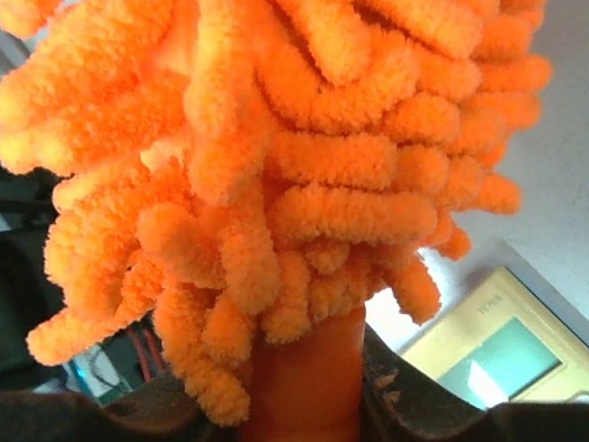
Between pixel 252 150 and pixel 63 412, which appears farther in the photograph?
pixel 252 150

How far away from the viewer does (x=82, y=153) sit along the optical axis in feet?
0.234

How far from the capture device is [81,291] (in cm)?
7.3

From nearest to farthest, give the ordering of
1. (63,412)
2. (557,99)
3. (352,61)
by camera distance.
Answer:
(63,412) → (352,61) → (557,99)

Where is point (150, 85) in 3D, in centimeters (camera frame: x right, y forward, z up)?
(-2.0, 7.4, 1.9)

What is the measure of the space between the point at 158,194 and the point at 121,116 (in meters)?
0.012

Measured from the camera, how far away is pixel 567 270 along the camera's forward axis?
0.613 feet

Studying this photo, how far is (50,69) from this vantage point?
0.229 ft

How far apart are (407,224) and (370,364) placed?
3.5cm

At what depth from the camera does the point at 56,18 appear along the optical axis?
0.078 m

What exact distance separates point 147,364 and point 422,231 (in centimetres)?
22.4

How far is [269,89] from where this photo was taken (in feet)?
0.240

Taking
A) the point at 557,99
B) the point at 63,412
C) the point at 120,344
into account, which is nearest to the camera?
the point at 63,412

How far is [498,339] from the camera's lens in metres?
0.187

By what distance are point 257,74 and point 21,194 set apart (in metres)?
0.257

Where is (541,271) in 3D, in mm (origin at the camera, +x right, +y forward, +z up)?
(93, 191, -19)

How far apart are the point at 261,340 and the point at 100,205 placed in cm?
3.3

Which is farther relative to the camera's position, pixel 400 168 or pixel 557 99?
pixel 557 99

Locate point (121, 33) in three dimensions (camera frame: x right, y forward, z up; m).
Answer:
(-0.023, 0.070, 0.025)

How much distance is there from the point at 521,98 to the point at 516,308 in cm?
11.4

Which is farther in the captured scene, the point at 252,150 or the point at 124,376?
the point at 124,376

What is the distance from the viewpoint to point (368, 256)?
0.085m

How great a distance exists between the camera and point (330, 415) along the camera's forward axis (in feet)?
0.289
